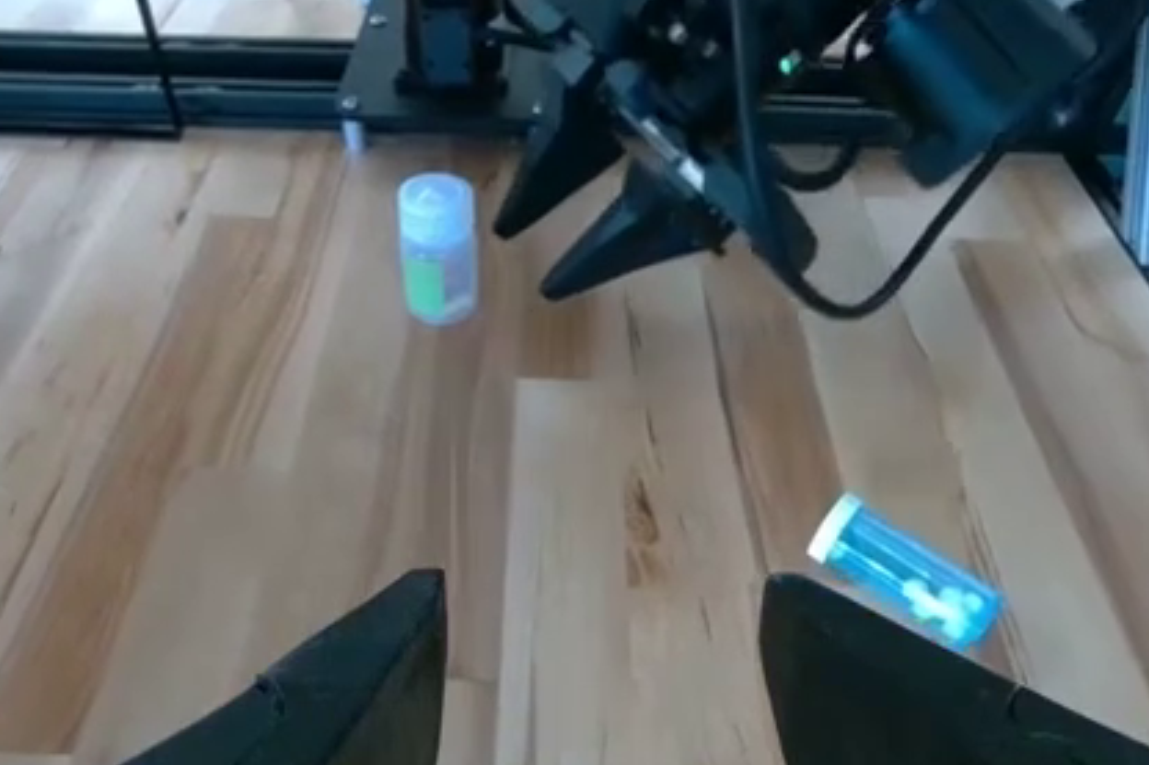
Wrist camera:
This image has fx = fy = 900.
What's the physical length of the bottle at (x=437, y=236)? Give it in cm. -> About 6 centimeters
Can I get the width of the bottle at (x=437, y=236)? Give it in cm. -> About 3 centimeters
